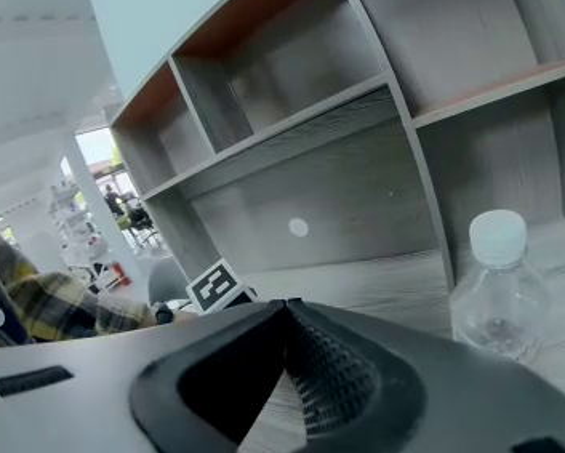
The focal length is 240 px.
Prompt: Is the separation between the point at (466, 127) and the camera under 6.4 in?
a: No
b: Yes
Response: a

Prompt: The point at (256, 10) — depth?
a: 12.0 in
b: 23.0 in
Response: a

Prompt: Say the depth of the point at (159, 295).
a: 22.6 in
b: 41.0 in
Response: b

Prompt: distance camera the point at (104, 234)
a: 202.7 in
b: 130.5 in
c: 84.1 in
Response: b

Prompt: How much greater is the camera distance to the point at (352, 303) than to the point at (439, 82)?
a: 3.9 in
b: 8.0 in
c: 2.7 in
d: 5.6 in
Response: d

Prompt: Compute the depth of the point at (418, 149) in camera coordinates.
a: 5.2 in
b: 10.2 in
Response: b

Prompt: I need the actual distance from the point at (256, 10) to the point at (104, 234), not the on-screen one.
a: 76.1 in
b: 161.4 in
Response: b

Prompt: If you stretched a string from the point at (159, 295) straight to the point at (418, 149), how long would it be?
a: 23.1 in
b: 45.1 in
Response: b

